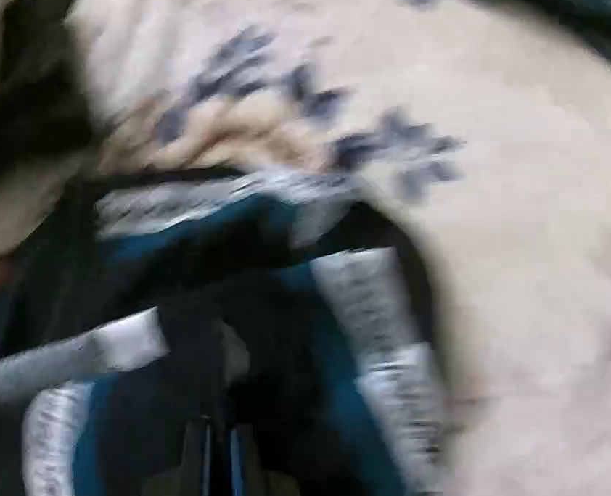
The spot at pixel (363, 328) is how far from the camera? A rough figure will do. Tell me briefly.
The spot at pixel (363, 328) is at a depth of 0.18 m.
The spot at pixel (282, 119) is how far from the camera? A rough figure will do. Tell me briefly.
The spot at pixel (282, 119) is at a depth of 0.24 m.
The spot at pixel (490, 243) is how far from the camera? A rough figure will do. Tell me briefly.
The spot at pixel (490, 243) is at a depth of 0.21 m.
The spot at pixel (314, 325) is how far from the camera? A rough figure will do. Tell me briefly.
The spot at pixel (314, 325) is at a depth of 0.18 m.
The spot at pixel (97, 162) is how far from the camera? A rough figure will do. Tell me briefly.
The spot at pixel (97, 162) is at a depth of 0.25 m.
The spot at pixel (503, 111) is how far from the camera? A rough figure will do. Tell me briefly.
The spot at pixel (503, 111) is at a depth of 0.24 m.
